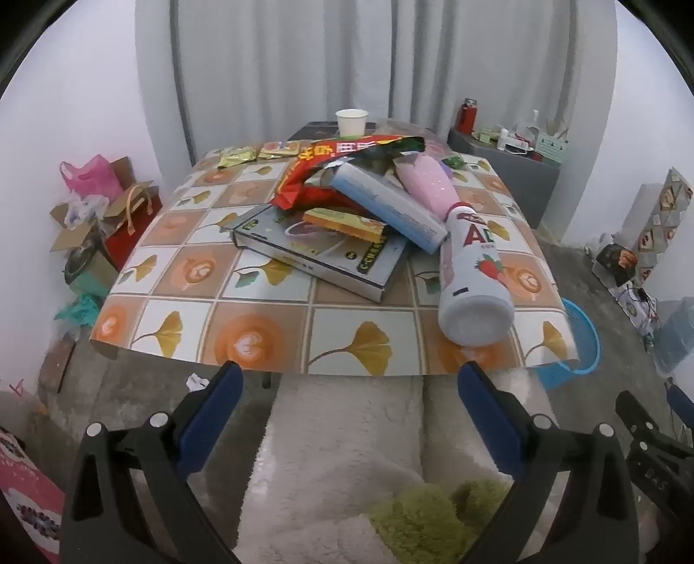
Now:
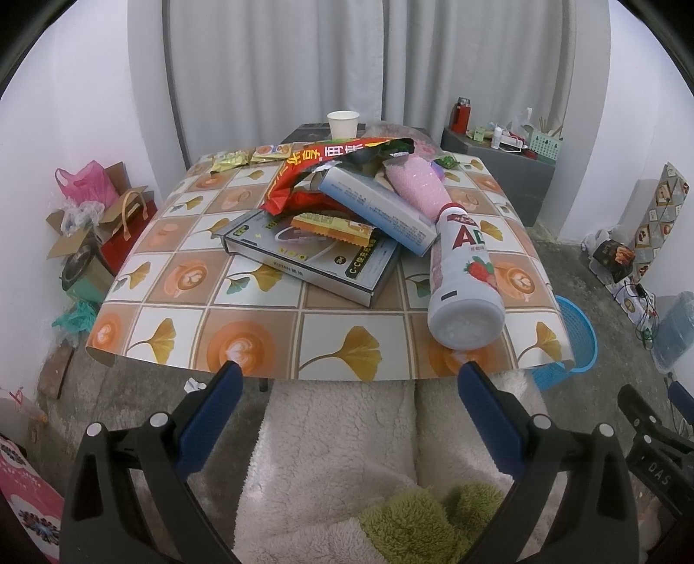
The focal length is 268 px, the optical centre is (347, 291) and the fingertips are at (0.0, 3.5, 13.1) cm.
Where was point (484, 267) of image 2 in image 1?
[494, 265]
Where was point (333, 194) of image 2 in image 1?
[344, 190]
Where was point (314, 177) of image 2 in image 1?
[324, 174]
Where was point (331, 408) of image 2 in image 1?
[341, 403]
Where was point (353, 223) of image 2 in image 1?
[364, 219]
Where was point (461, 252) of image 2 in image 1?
[472, 249]
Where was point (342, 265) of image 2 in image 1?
[353, 260]
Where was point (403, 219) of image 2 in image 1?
[414, 216]
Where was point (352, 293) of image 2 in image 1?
[363, 289]
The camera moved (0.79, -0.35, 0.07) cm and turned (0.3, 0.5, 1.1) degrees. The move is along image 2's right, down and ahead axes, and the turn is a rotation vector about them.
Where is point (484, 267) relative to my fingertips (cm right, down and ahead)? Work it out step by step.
In image 1: (494, 265)
Lens distortion: too large to triangulate
Estimated depth: about 19.8 cm
Right of the camera: about 11.2 cm
Down from the camera: about -1.9 cm
From the fingertips = (right, down, depth) - fingertips = (11.2, -1.9, 19.8) - (0.0, 3.5, 13.1) = (11.2, -5.4, 6.7) cm
Between the fingers? no
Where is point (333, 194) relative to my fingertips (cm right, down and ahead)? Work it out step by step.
In image 1: (344, 190)
Lens distortion: small
Without the rotation = (344, 190) rotated by (-0.3, -0.5, -1.1) degrees = (340, 192)
Disparity in x = 340 - 333 = 7 px, too small to triangulate
Estimated depth: about 26.1 cm
Right of the camera: about -1.4 cm
Down from the camera: about -9.9 cm
From the fingertips = (right, down, depth) - fingertips = (-1.4, -9.9, 26.1) - (0.0, 3.5, 13.1) = (-1.4, -13.4, 13.0) cm
Between the fingers? no
